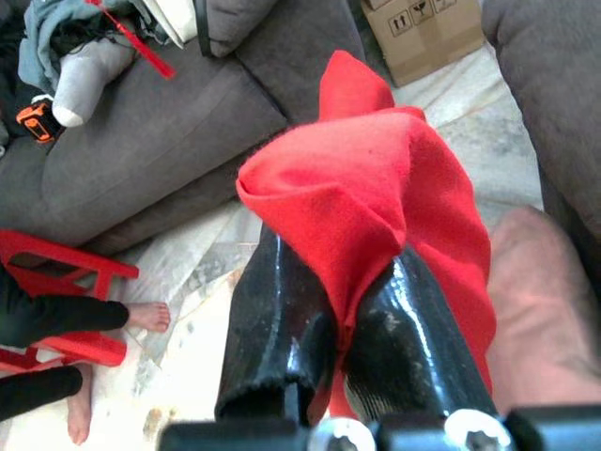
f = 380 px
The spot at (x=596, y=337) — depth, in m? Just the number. 0.363
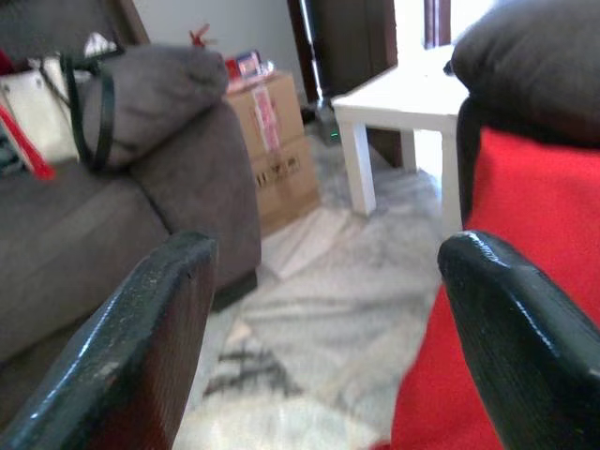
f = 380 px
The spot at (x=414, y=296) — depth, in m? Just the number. 0.840
